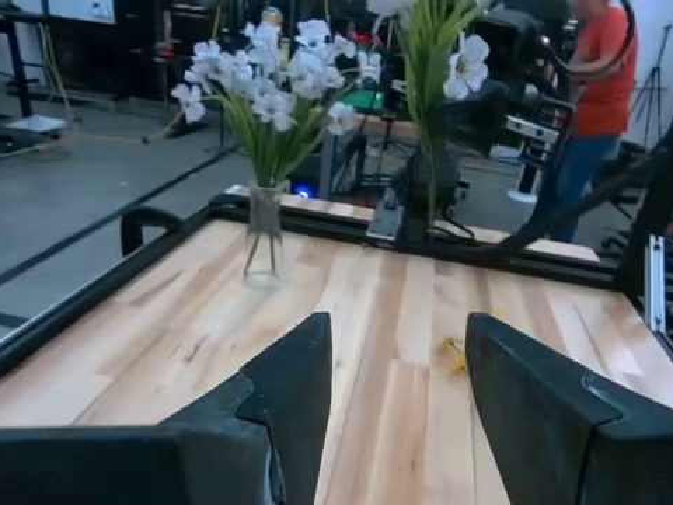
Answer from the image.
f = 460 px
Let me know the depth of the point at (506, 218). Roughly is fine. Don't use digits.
One hundred thirty-eight inches
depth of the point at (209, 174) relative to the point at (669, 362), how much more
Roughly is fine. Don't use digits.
One hundred twenty-six inches
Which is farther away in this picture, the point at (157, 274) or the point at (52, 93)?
The point at (52, 93)
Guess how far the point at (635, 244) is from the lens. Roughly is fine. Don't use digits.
Twenty-eight inches
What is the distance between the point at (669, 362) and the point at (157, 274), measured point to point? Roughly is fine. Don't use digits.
Twenty-seven inches
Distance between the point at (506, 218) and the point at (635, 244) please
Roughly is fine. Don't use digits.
One hundred fifteen inches
